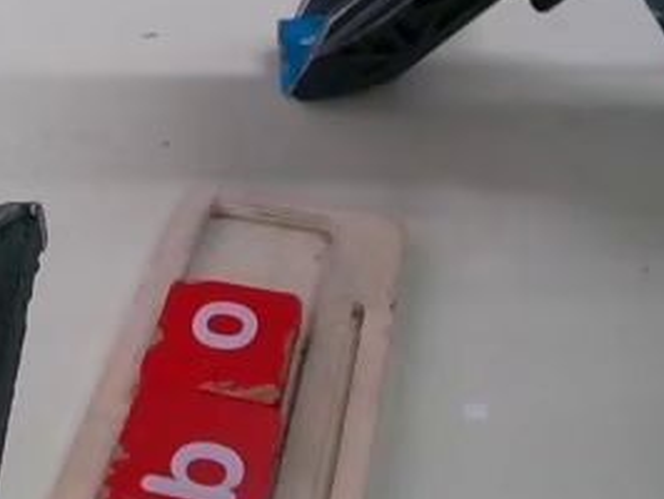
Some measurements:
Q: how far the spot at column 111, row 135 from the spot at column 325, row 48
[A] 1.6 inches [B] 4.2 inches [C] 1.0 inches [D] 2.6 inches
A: D
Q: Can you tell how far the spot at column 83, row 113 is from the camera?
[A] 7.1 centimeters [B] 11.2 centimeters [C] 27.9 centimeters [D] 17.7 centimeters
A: C
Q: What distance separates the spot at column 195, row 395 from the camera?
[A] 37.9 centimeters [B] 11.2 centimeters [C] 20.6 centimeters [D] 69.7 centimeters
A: C
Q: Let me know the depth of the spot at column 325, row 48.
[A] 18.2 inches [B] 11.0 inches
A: B
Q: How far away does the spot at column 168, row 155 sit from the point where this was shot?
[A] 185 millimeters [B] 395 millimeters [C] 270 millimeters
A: C
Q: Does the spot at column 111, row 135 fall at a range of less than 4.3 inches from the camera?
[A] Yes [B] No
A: B
